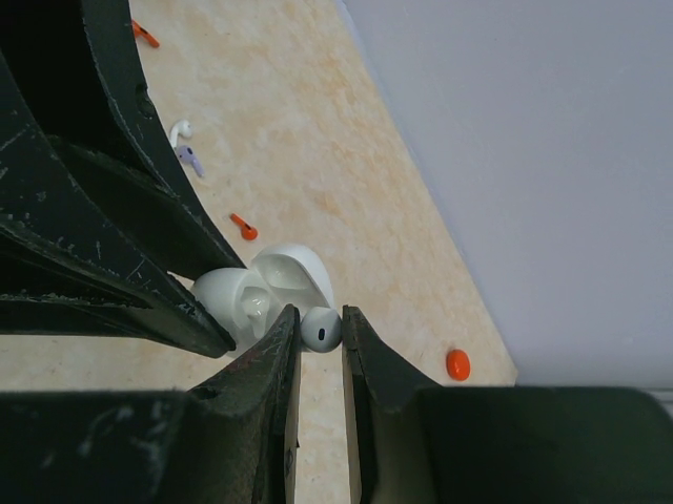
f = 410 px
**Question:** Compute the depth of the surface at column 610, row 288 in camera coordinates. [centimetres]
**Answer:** 66.9 centimetres

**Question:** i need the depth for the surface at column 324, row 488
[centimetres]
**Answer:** 42.1 centimetres

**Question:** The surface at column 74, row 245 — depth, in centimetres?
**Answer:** 8.7 centimetres

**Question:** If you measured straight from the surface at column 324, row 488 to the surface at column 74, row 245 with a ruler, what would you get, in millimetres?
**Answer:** 415 millimetres

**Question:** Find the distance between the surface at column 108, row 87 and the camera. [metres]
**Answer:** 0.094 metres

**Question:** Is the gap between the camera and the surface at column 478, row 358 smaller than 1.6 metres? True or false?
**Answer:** true

